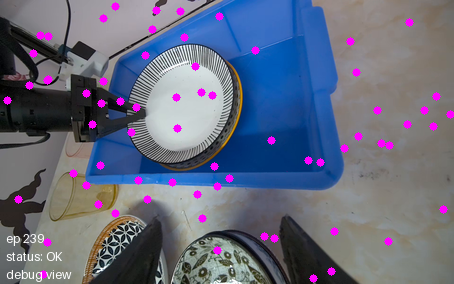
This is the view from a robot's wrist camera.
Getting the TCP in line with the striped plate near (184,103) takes 6.6 cm to the left and 0.1 cm up.
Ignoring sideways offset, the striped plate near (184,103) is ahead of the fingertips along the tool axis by 23.6 cm.
